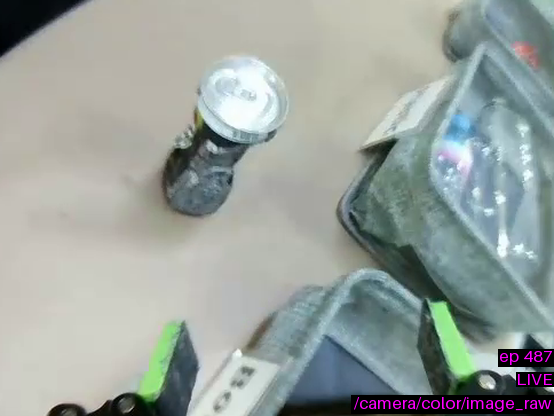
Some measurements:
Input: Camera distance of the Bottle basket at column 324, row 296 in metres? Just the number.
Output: 0.283
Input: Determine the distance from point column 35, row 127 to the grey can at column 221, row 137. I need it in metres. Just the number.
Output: 0.197
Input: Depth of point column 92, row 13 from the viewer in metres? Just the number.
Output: 0.377
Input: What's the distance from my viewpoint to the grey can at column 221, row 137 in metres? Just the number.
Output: 0.232
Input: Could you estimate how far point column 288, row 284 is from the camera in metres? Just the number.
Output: 0.339
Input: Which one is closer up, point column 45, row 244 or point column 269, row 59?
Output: point column 45, row 244
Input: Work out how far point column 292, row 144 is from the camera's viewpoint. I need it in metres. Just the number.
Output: 0.396
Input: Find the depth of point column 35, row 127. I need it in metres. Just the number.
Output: 0.312
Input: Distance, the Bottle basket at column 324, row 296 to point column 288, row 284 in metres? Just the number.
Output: 0.061
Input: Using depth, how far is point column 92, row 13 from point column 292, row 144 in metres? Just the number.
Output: 0.258
